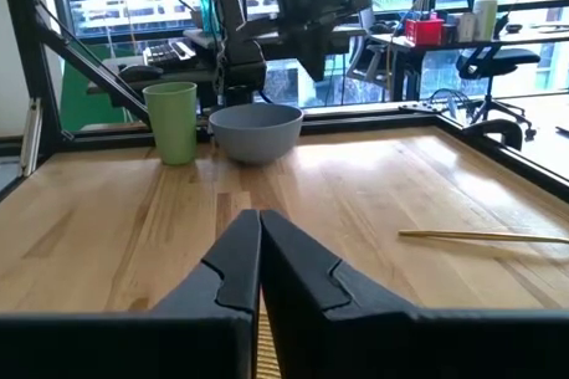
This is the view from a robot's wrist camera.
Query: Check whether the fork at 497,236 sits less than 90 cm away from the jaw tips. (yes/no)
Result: Yes
